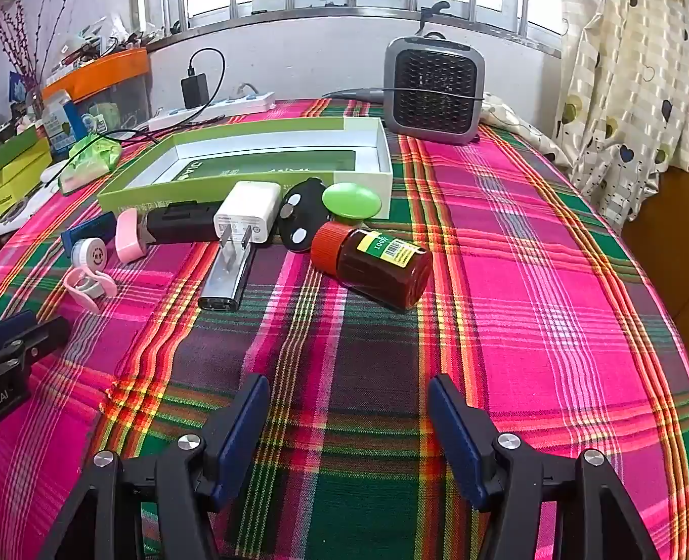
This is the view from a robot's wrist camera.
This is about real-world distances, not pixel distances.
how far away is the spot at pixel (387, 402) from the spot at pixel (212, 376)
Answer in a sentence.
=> The distance separating the spot at pixel (212, 376) and the spot at pixel (387, 402) is roughly 8 centimeters.
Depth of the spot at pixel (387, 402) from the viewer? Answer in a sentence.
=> Looking through the camera, the spot at pixel (387, 402) is about 12 centimeters away.
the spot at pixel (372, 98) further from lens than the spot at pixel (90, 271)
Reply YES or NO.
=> YES
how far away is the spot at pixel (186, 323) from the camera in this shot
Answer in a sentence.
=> Looking through the camera, the spot at pixel (186, 323) is about 15 centimeters away.
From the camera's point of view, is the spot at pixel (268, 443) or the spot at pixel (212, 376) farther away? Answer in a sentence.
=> Of the two, the spot at pixel (212, 376) and the spot at pixel (268, 443), the farther is the spot at pixel (212, 376).
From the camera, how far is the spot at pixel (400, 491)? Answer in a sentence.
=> The spot at pixel (400, 491) lies at roughly 9 centimeters from the camera.
